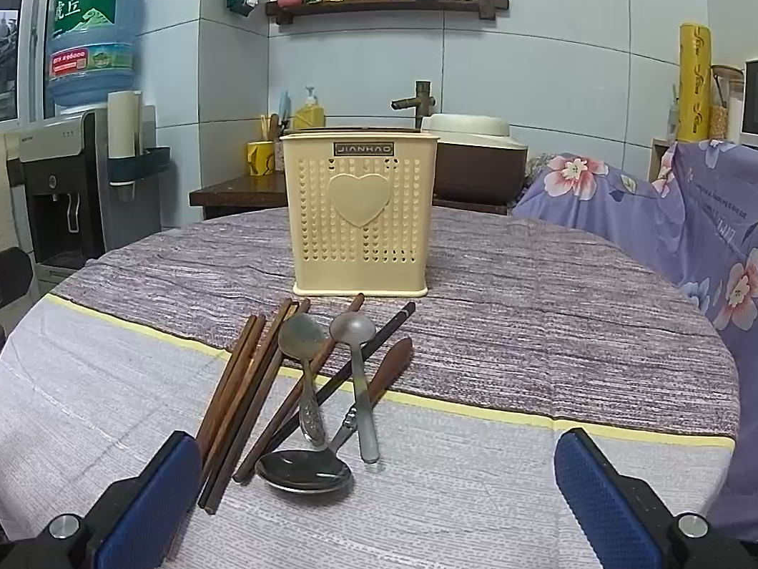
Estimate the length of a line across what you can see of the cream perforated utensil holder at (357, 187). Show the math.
Physical size: about 13.1 cm
Edge pixels: (288, 211), (431, 213)
Size in pixels = sqrt((431 - 288)^2 + (213 - 211)^2) = 143 px
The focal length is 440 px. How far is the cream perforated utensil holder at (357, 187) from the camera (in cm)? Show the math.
Distance = focal length * physical size / size in pixels = 440 * 13.1 / 143 = 40.3 cm
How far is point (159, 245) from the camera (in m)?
0.590
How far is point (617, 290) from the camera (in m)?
0.447
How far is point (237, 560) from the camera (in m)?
0.163
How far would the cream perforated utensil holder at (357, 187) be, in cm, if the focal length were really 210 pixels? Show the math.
Distance = focal length * physical size / size in pixels = 210 * 13.1 / 143 = 19.2 cm
